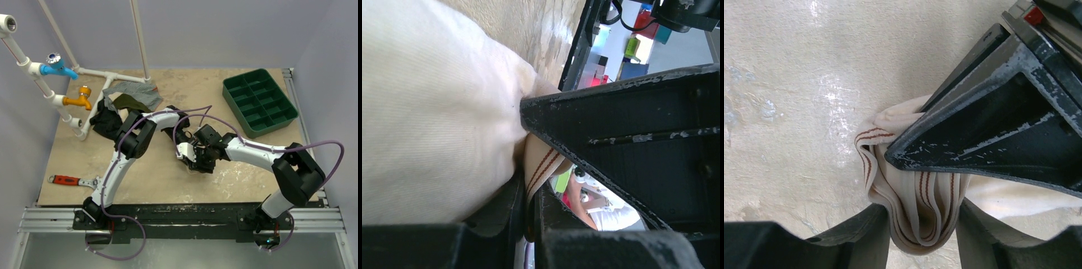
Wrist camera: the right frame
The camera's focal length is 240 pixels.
Prompt: Please tell me whether the table located at 769,84 or the underwear located at 870,140 is farther from the camera.
Response: The table.

Prompt: Please tell me whether the spot at pixel 860,163 or the spot at pixel 893,187 is farther from the camera.
Response: The spot at pixel 860,163.

Prompt: Please tell me whether the spot at pixel 941,109 or the spot at pixel 931,185 is farther from the camera.
Response: The spot at pixel 931,185.

Prompt: Please tell me whether the spot at pixel 968,90 or the spot at pixel 725,123 is farther from the camera.
Response: The spot at pixel 725,123.

Prompt: Tell me how far it is between the underwear located at 870,140 and the table located at 769,84.
Response: 2.9 inches.

Prompt: From the camera, how far is the spot at pixel 769,45?
Response: 5.6 inches.

